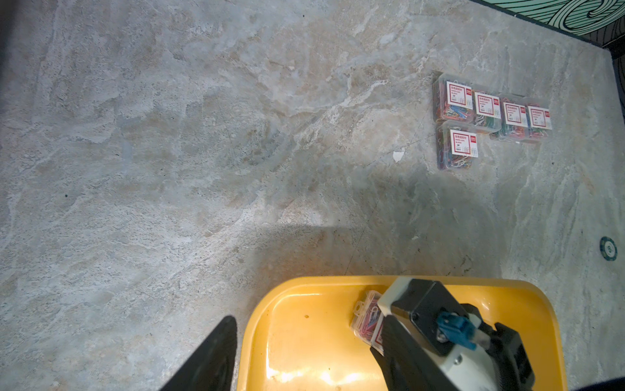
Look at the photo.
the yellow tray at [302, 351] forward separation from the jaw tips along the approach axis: 8 cm
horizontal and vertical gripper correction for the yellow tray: Left by 1 cm, down by 16 cm
